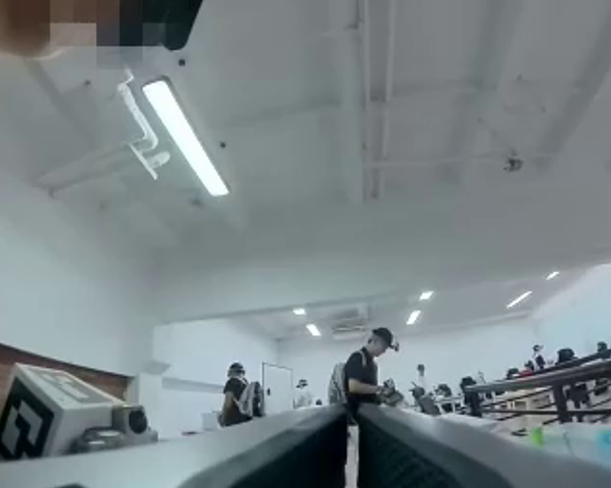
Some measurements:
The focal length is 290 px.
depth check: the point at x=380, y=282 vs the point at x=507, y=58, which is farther point at x=380, y=282
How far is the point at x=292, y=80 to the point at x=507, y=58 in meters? 2.10
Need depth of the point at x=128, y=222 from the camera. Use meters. 3.81
